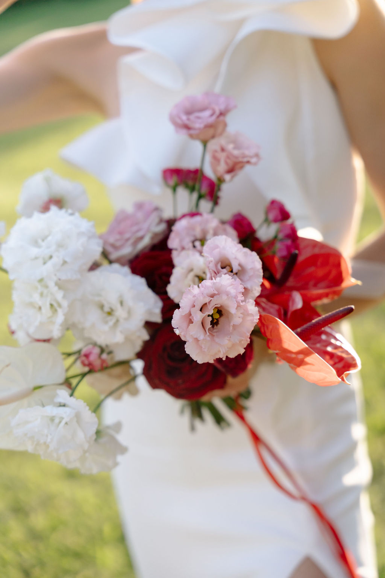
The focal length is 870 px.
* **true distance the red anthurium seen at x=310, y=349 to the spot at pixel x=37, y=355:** 27.7 cm
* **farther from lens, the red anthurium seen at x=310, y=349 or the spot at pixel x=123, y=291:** The spot at pixel x=123, y=291
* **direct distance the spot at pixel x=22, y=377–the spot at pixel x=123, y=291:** 13.2 cm
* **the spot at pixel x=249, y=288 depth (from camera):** 77.7 cm
